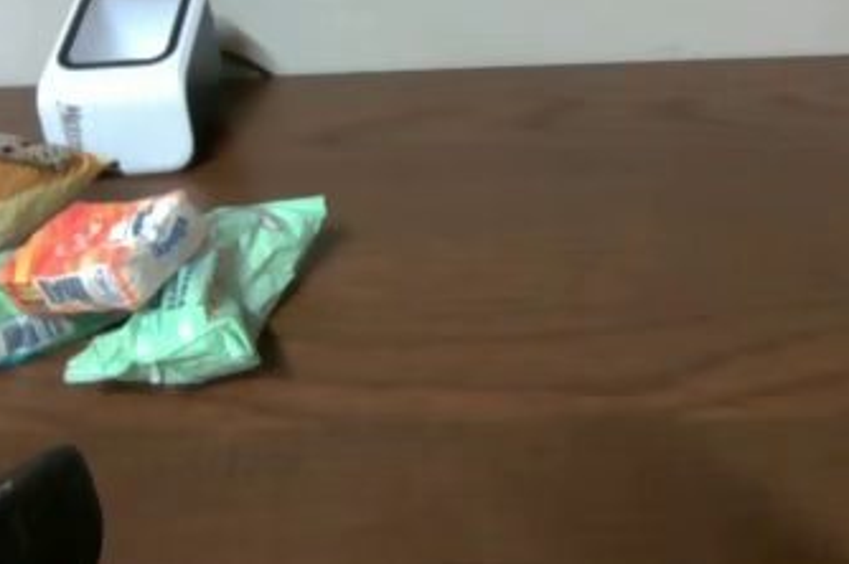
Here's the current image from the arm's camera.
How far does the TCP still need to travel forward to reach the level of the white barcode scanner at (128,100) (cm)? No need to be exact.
Roughly 38 cm.
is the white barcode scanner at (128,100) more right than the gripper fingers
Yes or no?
no
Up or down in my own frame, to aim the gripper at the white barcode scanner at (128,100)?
Down.
